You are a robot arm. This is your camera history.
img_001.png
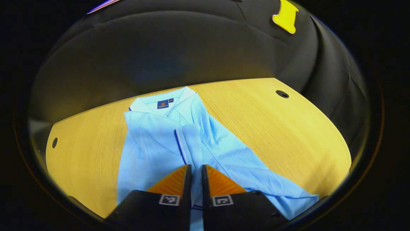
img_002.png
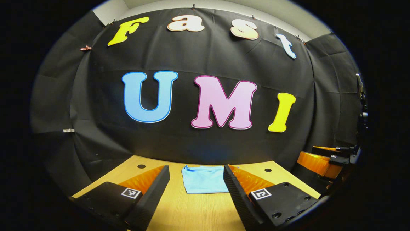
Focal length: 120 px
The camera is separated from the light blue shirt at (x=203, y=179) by 517mm.
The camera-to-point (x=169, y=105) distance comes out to 558mm.
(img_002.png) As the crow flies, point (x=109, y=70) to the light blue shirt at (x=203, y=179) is 938mm.
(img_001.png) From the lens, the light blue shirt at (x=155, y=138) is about 171mm away.
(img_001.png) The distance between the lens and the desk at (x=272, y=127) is 193mm.
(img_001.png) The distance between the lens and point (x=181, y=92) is 279mm.
